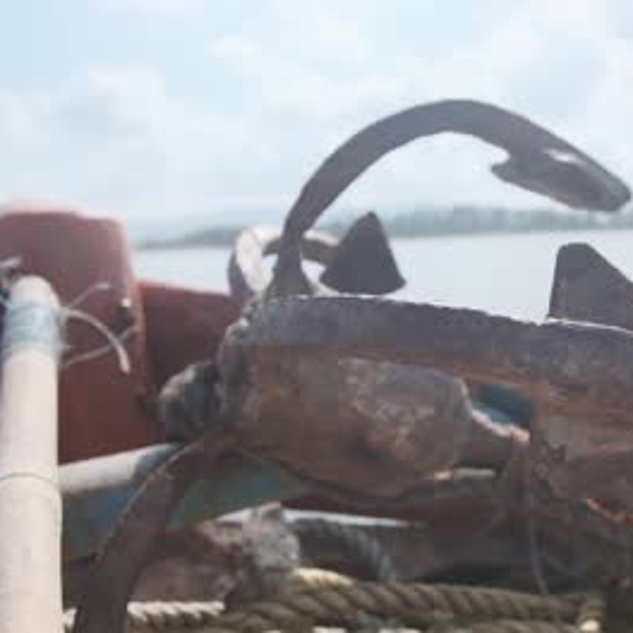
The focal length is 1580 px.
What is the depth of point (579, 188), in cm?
127.6
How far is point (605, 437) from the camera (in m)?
0.995
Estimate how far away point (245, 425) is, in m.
1.306
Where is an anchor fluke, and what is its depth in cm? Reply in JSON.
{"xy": [363, 260], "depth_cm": 143.6}
